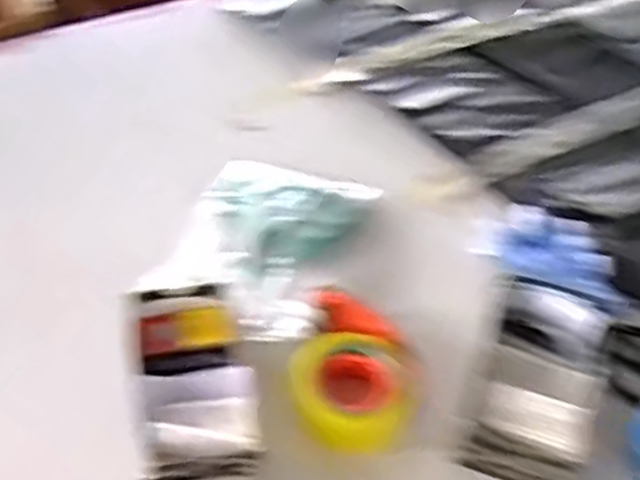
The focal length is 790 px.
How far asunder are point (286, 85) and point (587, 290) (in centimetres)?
55.7

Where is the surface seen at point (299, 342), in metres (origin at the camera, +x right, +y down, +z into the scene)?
(-0.021, 0.103, 0.795)

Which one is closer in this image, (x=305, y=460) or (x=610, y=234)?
(x=305, y=460)

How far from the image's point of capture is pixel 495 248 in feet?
3.150

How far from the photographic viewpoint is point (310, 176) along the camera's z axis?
3.429 feet

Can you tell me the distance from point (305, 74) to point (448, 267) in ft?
1.521

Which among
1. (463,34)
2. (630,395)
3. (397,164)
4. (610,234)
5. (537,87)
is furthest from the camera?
(463,34)

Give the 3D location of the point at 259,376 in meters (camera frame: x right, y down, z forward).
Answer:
(-0.060, 0.133, 0.774)

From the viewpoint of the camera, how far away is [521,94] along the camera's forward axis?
1224 millimetres

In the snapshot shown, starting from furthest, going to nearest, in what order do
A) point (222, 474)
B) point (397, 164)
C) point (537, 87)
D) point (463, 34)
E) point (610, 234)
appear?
point (463, 34)
point (537, 87)
point (397, 164)
point (610, 234)
point (222, 474)

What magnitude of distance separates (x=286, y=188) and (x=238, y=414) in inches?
13.99

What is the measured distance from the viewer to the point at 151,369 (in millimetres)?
754

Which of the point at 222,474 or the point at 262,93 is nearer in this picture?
the point at 222,474

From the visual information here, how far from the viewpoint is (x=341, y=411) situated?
0.747 metres

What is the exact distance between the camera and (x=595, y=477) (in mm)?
735

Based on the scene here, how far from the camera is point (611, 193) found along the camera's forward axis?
104.4cm

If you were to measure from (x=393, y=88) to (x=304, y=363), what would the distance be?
0.587 metres

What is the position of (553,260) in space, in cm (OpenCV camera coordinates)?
(27.1, 2.4, 94.9)

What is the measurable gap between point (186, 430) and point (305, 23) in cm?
91.2

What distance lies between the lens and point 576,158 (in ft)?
3.639

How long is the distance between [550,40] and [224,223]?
73.2cm

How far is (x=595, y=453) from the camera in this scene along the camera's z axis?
0.744 metres
